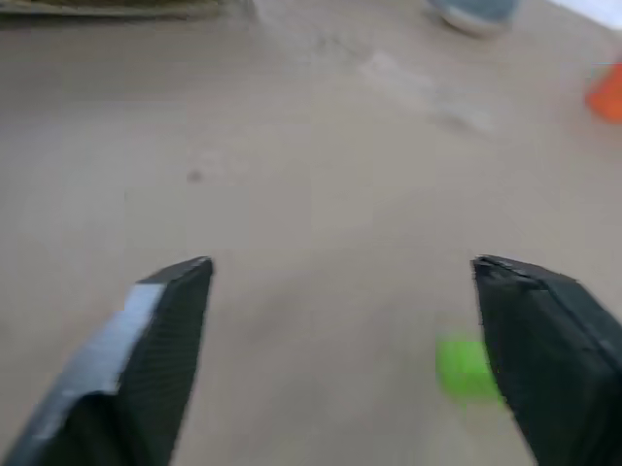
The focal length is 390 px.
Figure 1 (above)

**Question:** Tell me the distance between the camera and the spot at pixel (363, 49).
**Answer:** It's 38.3 centimeters away.

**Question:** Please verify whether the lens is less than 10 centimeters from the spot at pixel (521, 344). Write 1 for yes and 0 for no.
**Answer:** 1

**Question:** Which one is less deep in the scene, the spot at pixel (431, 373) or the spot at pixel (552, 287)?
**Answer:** the spot at pixel (552, 287)

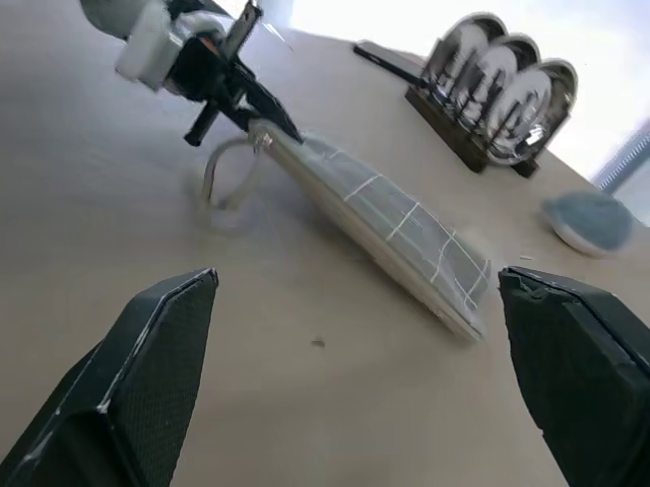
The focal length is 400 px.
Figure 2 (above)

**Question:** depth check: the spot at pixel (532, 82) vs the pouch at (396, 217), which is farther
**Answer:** The spot at pixel (532, 82) sits farther back.

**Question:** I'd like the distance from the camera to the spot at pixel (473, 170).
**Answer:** The spot at pixel (473, 170) sits about 55.6 centimeters away.

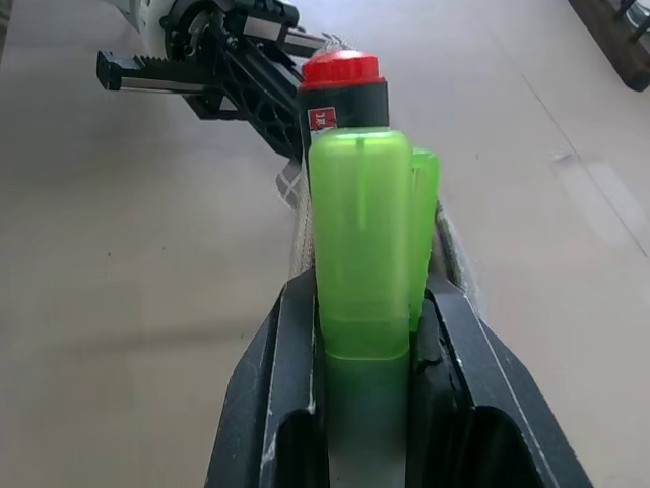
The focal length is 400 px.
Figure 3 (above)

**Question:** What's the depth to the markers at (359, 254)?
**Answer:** The markers at (359, 254) sit about 6.2 centimeters away.

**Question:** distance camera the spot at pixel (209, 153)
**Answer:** Roughly 23.6 centimeters.

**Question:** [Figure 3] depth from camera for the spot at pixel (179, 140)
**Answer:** It's roughly 23.7 centimeters from the lens.

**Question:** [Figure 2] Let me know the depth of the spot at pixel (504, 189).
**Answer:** Its depth is about 55.1 centimeters.

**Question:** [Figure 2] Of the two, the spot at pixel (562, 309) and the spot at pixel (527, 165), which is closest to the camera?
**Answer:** The spot at pixel (562, 309) is in front.

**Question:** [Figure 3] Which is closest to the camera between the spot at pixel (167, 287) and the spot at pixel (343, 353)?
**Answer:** the spot at pixel (343, 353)

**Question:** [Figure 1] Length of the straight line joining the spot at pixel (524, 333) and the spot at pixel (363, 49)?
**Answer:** ~37.2 centimeters

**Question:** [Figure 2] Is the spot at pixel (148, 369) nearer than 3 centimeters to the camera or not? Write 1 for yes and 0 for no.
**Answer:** 0

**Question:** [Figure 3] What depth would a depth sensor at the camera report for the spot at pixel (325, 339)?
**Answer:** That's 6.8 centimeters.

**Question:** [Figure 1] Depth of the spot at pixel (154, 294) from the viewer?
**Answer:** The spot at pixel (154, 294) sits about 7.2 centimeters away.

